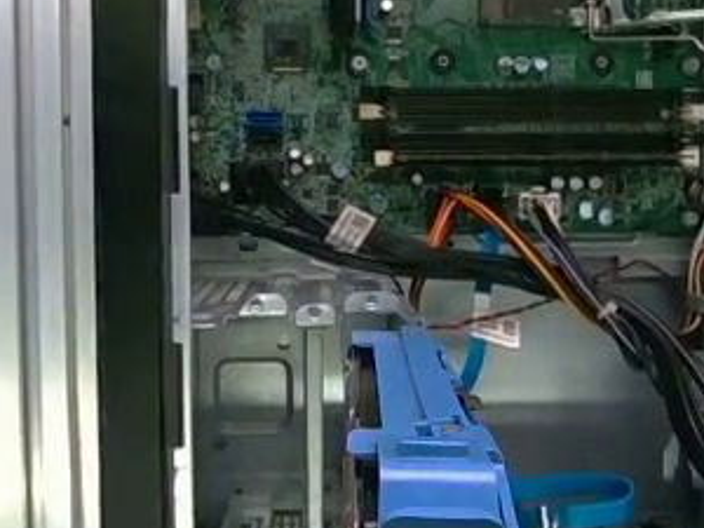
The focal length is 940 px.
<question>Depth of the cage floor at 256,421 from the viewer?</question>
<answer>around 0.450 metres</answer>
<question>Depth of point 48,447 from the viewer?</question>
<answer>around 0.451 metres</answer>
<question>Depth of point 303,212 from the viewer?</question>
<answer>around 0.367 metres</answer>
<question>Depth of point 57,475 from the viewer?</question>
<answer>around 0.452 metres</answer>
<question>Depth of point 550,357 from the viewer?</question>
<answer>around 0.460 metres</answer>
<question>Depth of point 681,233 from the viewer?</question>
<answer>around 0.442 metres</answer>
